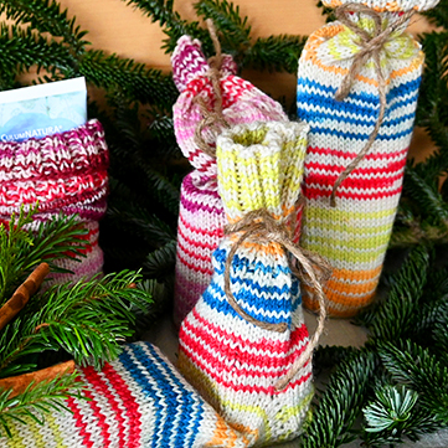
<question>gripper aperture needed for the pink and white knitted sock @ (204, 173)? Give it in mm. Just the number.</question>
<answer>82</answer>
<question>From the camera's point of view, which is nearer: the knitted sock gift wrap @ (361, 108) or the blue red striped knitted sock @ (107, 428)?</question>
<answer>blue red striped knitted sock</answer>
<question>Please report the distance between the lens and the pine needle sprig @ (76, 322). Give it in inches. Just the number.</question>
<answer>26</answer>
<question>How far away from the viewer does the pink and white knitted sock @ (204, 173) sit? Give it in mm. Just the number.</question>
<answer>759</answer>
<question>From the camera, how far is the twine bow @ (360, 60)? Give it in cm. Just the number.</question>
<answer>77</answer>
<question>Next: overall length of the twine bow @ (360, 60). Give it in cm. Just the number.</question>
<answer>15</answer>
